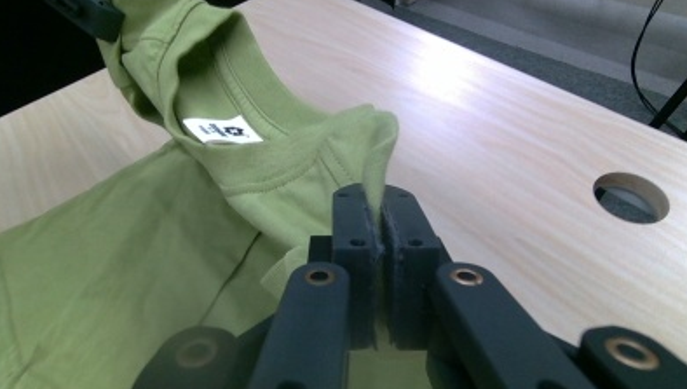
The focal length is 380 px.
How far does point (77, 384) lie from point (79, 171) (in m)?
0.219

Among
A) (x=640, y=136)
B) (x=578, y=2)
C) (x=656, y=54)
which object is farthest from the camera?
(x=578, y=2)

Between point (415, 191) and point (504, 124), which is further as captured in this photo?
point (504, 124)

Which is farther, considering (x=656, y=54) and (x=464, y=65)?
(x=656, y=54)

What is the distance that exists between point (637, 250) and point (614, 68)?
4.868 ft

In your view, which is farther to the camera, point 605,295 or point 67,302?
point 67,302

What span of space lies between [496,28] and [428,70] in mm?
1547

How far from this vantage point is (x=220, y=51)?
0.211 meters

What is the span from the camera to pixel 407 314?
0.081 metres

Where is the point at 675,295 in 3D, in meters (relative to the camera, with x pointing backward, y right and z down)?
(-0.246, 0.213, 0.065)

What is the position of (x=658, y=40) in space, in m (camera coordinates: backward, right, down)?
(-1.296, 1.067, -0.520)

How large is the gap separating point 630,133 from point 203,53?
0.353m

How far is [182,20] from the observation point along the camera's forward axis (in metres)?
0.209

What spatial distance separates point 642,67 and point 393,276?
1.694 metres

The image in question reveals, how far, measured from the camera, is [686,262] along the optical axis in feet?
0.847

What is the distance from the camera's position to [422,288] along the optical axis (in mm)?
80

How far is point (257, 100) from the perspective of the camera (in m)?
0.203

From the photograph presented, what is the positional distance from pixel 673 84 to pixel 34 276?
174.5cm

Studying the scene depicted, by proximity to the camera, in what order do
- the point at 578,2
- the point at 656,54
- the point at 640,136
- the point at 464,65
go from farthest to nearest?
the point at 578,2, the point at 656,54, the point at 464,65, the point at 640,136

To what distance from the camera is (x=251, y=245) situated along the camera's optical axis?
298mm

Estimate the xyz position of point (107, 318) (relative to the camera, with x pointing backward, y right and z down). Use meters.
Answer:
(-0.271, -0.172, 0.090)

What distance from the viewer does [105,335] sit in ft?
0.862

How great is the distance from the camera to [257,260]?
290mm
